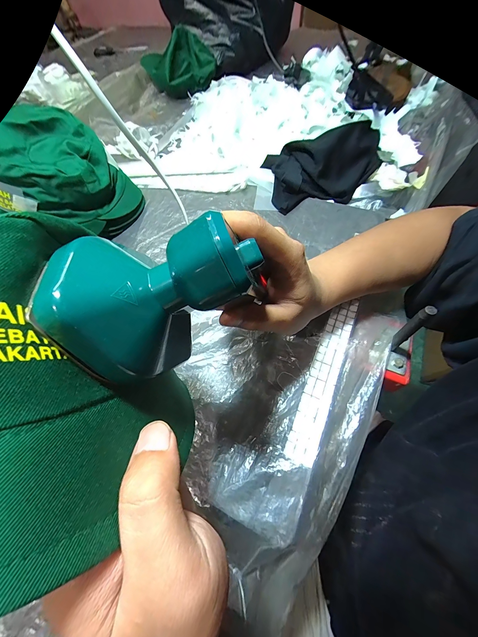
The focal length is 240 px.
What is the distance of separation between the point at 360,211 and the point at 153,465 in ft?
1.458

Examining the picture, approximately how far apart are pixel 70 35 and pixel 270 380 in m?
2.712

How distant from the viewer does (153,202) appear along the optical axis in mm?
444

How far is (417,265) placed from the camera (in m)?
0.272

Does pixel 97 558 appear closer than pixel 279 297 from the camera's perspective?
Yes

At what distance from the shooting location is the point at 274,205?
41.0cm

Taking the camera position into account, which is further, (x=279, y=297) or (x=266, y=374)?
(x=266, y=374)

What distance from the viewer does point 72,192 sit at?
1.058ft

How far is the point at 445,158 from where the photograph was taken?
1.456 ft

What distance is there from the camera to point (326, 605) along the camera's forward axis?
0.350 metres

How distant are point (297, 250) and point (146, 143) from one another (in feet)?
1.887

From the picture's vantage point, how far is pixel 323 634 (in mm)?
346

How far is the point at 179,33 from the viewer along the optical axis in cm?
66.6

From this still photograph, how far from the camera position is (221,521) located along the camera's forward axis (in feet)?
0.675

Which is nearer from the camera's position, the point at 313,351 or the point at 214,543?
the point at 214,543

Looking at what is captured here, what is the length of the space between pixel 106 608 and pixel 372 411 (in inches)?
9.83

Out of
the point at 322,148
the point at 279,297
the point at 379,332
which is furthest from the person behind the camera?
the point at 322,148

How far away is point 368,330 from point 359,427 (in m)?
0.113

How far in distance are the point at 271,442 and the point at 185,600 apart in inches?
6.35

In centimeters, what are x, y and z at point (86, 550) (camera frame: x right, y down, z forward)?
(-4.7, 7.2, 7.5)

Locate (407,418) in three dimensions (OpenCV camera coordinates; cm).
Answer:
(22.0, 13.1, 31.6)

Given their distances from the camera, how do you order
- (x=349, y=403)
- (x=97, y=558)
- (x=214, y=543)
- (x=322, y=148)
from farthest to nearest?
1. (x=322, y=148)
2. (x=349, y=403)
3. (x=214, y=543)
4. (x=97, y=558)

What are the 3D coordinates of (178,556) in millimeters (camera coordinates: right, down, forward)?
(-20, 79, 81)
